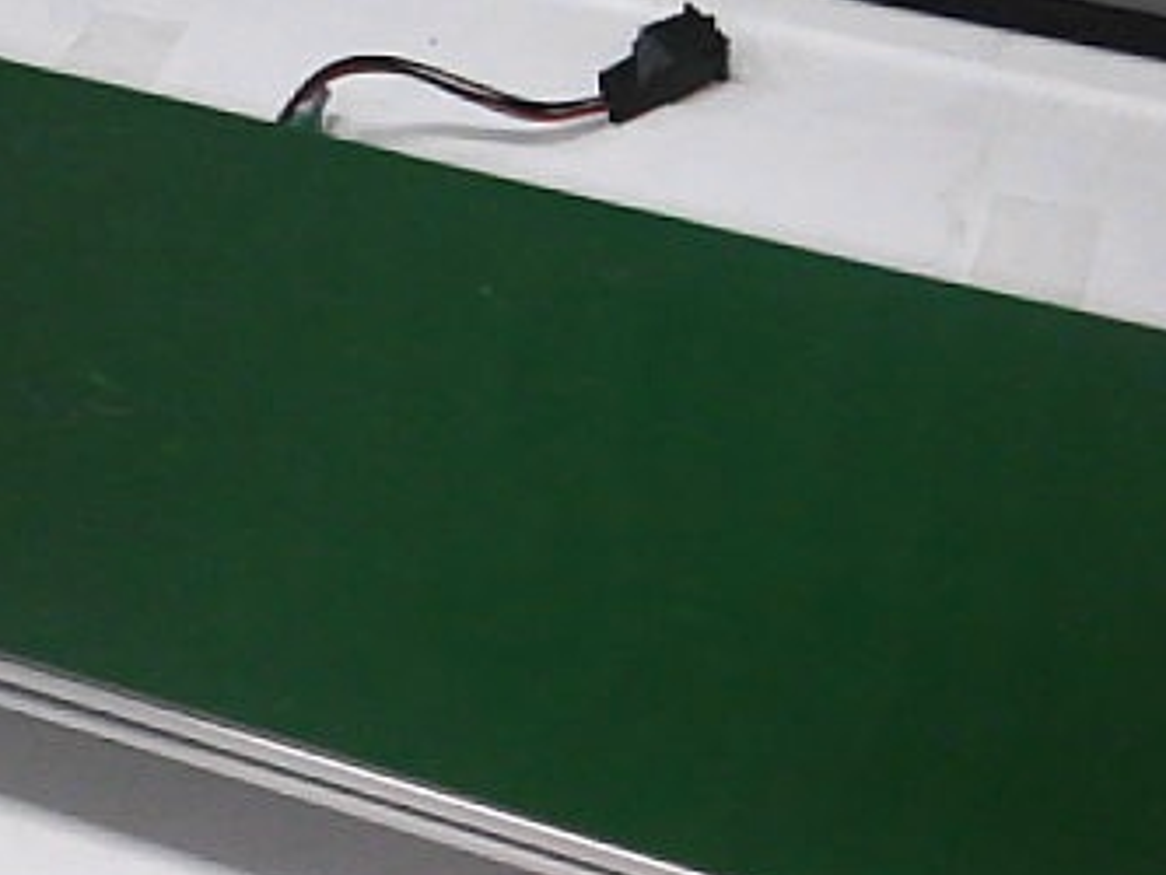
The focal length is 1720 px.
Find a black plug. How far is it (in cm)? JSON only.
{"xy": [674, 57], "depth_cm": 49.8}
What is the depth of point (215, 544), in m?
0.34
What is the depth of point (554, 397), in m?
0.36
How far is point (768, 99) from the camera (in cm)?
50.4
